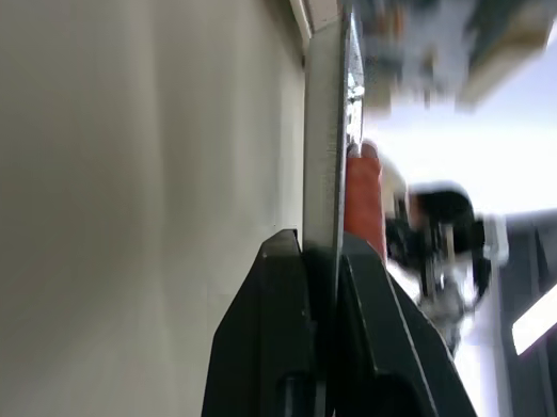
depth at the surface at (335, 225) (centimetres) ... 6.8
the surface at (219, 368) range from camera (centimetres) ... 6.1
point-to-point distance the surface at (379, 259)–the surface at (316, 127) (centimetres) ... 2.5
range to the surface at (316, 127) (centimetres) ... 6.9
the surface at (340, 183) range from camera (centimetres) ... 6.8
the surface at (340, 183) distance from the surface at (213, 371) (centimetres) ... 3.5
